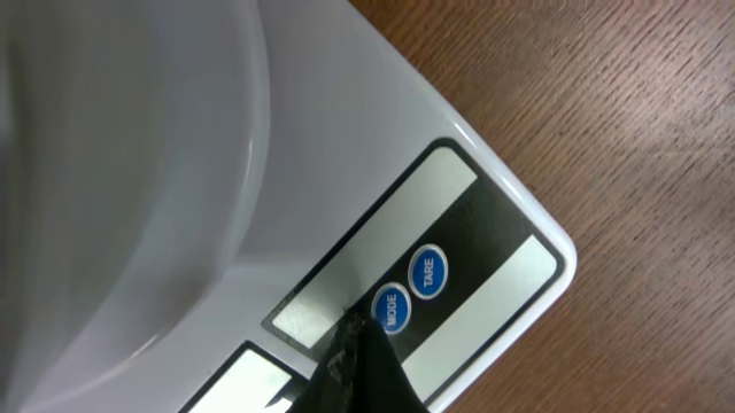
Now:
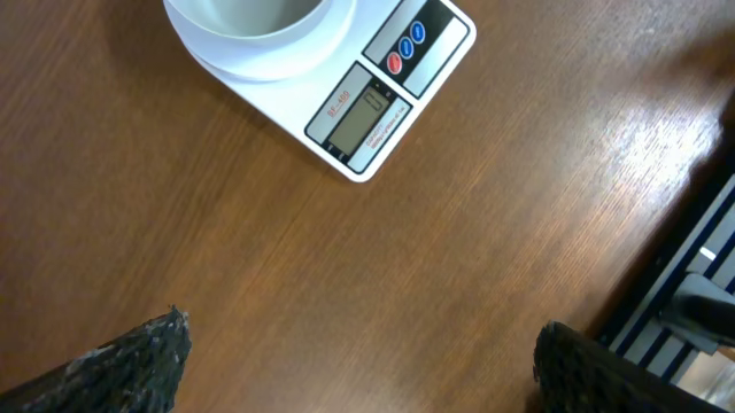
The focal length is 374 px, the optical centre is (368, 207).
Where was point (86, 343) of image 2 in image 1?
out of view
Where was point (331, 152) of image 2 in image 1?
out of view
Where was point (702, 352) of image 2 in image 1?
out of view
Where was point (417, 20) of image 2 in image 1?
[430, 242]
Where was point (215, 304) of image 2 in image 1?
out of view
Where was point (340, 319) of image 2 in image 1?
out of view
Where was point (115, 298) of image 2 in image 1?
out of view
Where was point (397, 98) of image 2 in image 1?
out of view
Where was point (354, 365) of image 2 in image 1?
out of view
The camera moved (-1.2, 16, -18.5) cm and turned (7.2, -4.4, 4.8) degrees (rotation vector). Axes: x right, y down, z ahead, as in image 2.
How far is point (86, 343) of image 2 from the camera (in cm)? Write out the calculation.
Match in image 1: out of view, so can't triangulate
Estimated depth: about 31.3 cm
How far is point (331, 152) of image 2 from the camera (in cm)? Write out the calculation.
Match in image 1: out of view, so can't triangulate
Estimated depth: about 28.5 cm
